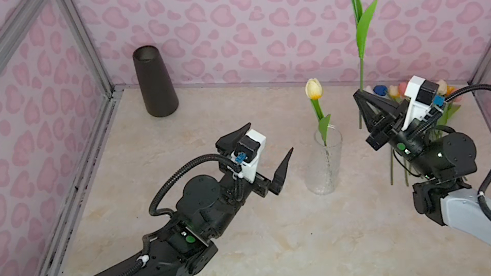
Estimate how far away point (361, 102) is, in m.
0.73
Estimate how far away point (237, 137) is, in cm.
71.2
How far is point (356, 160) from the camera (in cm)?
105.5
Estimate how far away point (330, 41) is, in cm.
114.1
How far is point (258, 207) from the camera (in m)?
0.96
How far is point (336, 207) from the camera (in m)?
0.97
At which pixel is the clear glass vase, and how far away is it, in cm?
(323, 166), 89.7 cm
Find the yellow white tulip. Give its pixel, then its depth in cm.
(314, 89), 79.8 cm
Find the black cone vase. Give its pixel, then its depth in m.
(160, 99), 1.116 m
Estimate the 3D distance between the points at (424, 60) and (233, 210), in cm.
85.3
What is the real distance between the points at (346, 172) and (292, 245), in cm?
24.5
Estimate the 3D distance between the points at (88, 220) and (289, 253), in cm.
49.6
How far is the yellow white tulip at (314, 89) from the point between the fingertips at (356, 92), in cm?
10.0
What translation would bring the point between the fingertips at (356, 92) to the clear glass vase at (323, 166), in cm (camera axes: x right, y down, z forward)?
-4.0, 16.0, 16.6
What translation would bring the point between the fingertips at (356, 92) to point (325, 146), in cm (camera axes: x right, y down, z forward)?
-3.9, 11.4, 15.9
